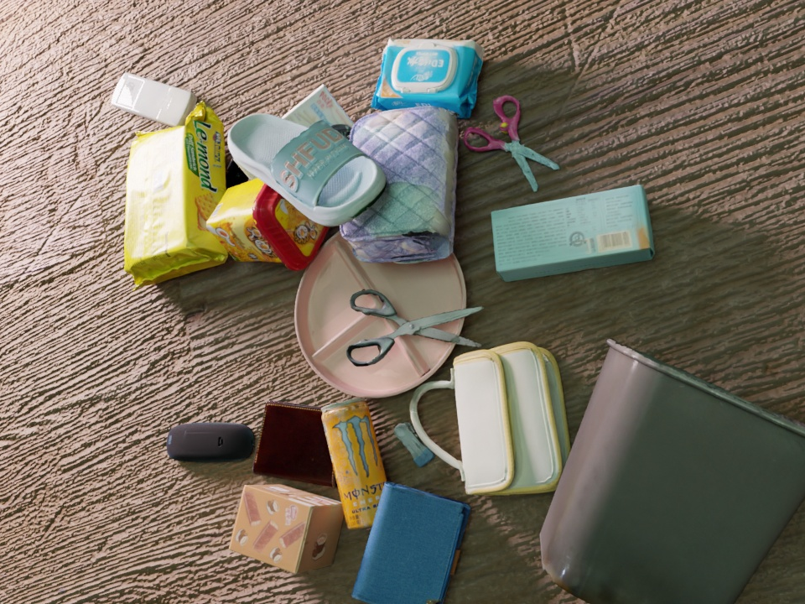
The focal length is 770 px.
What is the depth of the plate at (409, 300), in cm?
95.9
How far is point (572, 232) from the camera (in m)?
0.849
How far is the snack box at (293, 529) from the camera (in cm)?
90.9
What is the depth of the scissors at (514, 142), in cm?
94.6
